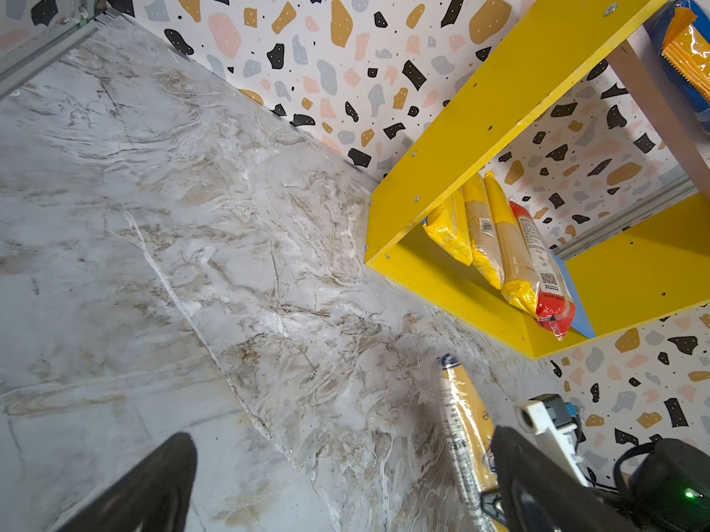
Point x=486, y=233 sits 18.6in from the camera.
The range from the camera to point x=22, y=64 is 14.9in.
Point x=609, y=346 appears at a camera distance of 30.1in.
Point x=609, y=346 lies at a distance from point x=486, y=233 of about 22.6in.
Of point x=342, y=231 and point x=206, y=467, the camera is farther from point x=342, y=231.
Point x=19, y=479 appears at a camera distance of 8.3in.
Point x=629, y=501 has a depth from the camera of 12.0in.
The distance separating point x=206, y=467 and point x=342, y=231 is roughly 15.4in.
